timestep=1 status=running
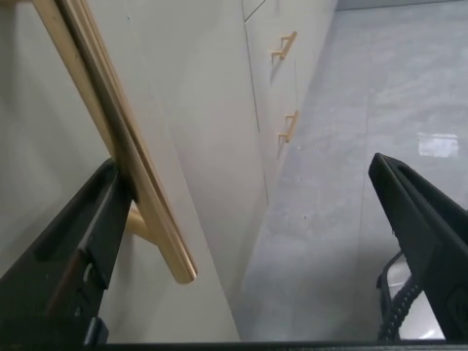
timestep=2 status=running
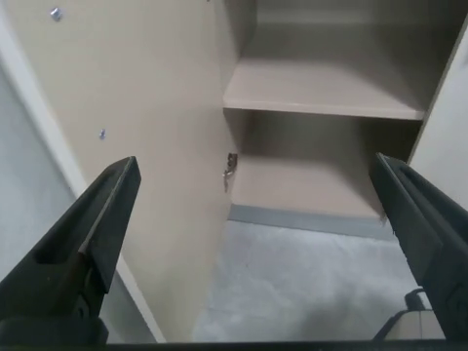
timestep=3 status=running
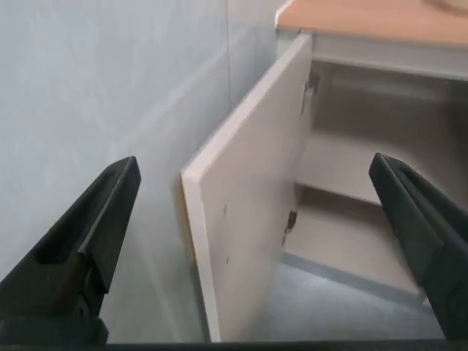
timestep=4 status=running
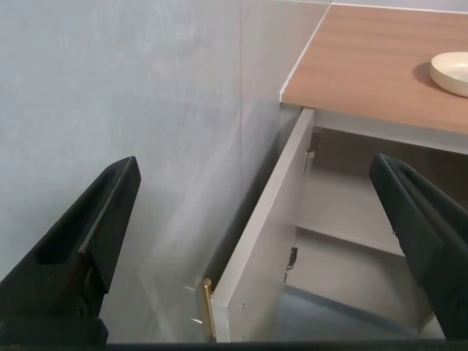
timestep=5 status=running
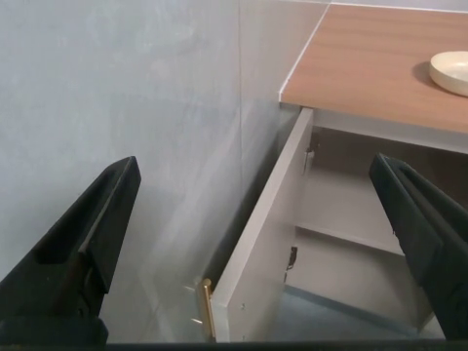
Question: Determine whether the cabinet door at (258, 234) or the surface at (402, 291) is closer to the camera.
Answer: Out of the cabinet door at (258, 234) and the surface at (402, 291), closest to the camera is the cabinet door at (258, 234).

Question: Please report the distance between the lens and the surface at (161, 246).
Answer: From the look of it, the surface at (161, 246) is 24.8 centimeters from the camera.

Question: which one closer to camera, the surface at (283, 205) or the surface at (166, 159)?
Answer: The nearer to the camera, of the surface at (283, 205) and the surface at (166, 159), is the surface at (166, 159).

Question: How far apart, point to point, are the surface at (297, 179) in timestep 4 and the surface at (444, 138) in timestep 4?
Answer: The distance of the surface at (297, 179) in timestep 4 from the surface at (444, 138) in timestep 4 is about 24.6 centimeters.

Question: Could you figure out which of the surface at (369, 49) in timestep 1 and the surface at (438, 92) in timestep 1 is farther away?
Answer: Of the surface at (369, 49) in timestep 1 and the surface at (438, 92) in timestep 1, the one farther from the camera is the surface at (369, 49) in timestep 1.

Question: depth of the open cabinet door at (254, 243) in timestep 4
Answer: The depth of the open cabinet door at (254, 243) in timestep 4 is 30.6 centimeters.

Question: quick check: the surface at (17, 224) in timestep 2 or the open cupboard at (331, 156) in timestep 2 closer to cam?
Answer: In the depth comparison of the surface at (17, 224) in timestep 2 and the open cupboard at (331, 156) in timestep 2, the closer one is the surface at (17, 224) in timestep 2.

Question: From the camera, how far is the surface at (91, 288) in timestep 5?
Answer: The estimated depth of the surface at (91, 288) in timestep 5 from the camera is 8.2 centimeters.

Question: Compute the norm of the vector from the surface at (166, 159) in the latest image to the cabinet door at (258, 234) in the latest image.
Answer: The surface at (166, 159) in the latest image and the cabinet door at (258, 234) in the latest image are 13.7 centimeters apart.

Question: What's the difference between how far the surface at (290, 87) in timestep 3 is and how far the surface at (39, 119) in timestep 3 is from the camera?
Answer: Along the optical axis, the surface at (290, 87) in timestep 3 is offset behind the surface at (39, 119) in timestep 3 by 29.6 centimeters.

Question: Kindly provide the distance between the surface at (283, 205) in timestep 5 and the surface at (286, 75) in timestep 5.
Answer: Taking depth into account, the surface at (283, 205) in timestep 5 and the surface at (286, 75) in timestep 5 are 23.8 centimeters apart.

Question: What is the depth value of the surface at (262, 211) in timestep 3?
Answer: The camera sees the surface at (262, 211) in timestep 3 at a depth of 50.6 centimeters.

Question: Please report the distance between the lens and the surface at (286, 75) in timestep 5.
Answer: Relative to the camera, the surface at (286, 75) in timestep 5 sits at a depth of 54.3 centimeters.

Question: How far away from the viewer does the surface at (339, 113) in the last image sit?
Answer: Seen from the camera, the surface at (339, 113) in the last image lies at a depth of 53.6 centimeters.

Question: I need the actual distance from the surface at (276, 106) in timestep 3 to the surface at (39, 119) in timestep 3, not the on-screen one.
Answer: The vector from the surface at (276, 106) in timestep 3 to the surface at (39, 119) in timestep 3 has a length of 30.1 centimeters.

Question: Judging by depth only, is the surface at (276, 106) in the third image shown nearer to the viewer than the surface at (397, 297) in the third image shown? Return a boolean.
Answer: true

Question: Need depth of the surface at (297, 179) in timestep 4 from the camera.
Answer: Along the camera's viewing axis, the surface at (297, 179) in timestep 4 is 53.5 centimeters out.

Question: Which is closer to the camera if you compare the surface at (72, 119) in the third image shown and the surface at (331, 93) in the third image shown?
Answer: In the comparison between the surface at (72, 119) in the third image shown and the surface at (331, 93) in the third image shown, the closer to the camera is the surface at (72, 119) in the third image shown.

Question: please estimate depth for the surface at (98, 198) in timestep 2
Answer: In camera coordinates, the surface at (98, 198) in timestep 2 has a depth of 9.8 centimeters.

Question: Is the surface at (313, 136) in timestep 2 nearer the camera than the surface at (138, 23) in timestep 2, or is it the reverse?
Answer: In the depth comparison of the surface at (313, 136) in timestep 2 and the surface at (138, 23) in timestep 2, the closer one is the surface at (138, 23) in timestep 2.

